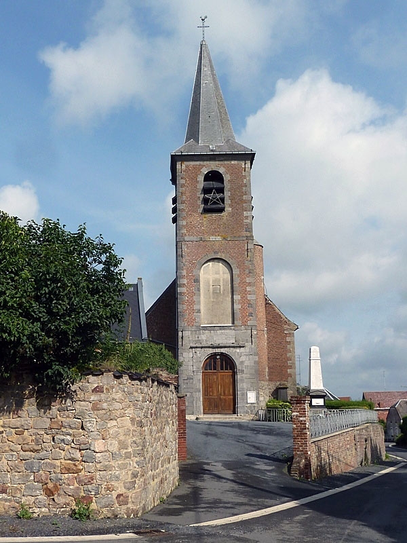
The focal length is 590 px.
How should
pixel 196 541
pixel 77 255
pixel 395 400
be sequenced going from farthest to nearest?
pixel 395 400 > pixel 77 255 > pixel 196 541

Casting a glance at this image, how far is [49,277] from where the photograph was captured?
9.32m

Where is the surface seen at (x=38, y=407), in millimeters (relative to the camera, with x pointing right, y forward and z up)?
(-2698, 9664, -2221)

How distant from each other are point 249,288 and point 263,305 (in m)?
3.54

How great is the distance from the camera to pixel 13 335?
345 inches

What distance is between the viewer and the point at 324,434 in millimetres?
17875

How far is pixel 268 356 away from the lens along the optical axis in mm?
33469

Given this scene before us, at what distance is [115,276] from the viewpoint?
411 inches

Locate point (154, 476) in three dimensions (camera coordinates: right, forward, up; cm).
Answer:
(-91, 1107, -383)

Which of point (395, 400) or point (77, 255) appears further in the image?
point (395, 400)

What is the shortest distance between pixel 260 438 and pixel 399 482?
5508mm

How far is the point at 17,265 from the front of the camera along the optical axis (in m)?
9.32

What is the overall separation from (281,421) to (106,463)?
19396 millimetres

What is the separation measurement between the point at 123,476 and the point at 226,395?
20659 millimetres

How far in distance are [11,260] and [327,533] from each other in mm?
6672

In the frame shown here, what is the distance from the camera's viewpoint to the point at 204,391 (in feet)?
98.5

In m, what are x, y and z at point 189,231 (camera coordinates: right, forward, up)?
(-0.74, 31.30, 2.13)

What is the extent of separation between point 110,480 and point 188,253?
71.9ft

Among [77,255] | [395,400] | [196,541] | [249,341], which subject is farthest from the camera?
[395,400]

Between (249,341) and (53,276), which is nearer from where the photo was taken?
(53,276)

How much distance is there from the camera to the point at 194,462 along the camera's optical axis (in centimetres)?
1644

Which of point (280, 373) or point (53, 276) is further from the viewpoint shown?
point (280, 373)

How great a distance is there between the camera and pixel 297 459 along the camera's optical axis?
51.0 feet
